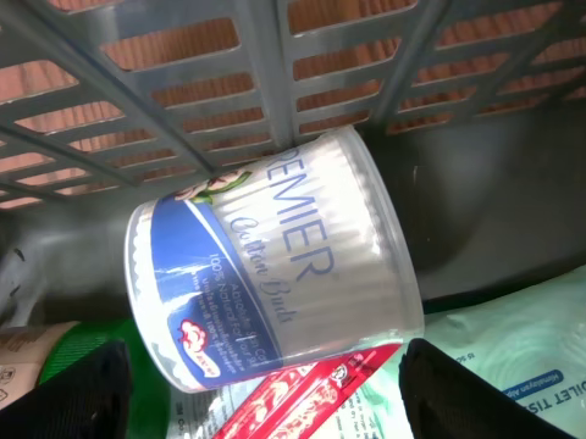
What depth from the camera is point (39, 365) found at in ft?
0.441

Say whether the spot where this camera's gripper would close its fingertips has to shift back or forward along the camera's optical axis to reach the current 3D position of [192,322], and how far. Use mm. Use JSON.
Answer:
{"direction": "forward", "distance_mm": 21}

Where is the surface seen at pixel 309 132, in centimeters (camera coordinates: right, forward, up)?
(0.6, 15.0, 3.3)

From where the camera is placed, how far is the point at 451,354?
0.542ft

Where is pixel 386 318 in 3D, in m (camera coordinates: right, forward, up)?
(0.028, 0.121, -0.030)

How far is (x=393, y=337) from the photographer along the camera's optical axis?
0.128m

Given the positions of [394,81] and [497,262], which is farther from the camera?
[497,262]

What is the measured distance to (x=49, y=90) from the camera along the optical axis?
0.083 meters

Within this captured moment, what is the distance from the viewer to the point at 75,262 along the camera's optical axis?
193mm

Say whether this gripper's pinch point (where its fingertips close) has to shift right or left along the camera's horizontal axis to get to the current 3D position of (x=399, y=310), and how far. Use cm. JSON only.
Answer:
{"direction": "right", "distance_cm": 3.9}

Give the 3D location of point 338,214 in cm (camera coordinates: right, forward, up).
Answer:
(1.3, 11.6, 0.2)

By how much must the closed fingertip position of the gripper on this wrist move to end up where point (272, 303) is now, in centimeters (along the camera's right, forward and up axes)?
(0.2, 2.2, 0.9)

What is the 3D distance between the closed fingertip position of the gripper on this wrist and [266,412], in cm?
9.1

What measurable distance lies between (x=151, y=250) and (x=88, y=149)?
4.1 centimetres

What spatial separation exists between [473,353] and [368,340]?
0.064 m

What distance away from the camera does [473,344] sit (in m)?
0.167

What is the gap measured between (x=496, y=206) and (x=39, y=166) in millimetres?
190

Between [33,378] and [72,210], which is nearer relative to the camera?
[33,378]

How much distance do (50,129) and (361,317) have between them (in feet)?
0.342

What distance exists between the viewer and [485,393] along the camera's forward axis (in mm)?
69

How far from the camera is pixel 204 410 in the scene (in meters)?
0.180

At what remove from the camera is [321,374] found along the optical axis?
16.8 centimetres

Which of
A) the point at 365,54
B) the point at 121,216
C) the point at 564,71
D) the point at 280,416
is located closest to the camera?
the point at 365,54

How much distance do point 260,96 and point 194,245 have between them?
0.048m

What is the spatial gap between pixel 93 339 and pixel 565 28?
0.584 ft

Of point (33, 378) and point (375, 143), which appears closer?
point (33, 378)

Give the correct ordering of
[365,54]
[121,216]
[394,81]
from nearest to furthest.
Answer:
[365,54] < [394,81] < [121,216]
